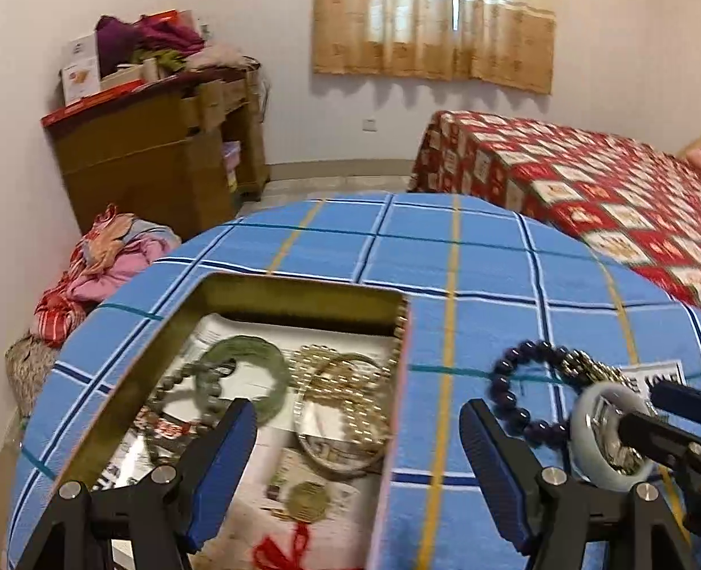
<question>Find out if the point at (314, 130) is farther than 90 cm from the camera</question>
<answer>yes</answer>
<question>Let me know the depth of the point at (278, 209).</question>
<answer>40.6 cm</answer>
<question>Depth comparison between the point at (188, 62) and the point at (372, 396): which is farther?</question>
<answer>the point at (188, 62)</answer>
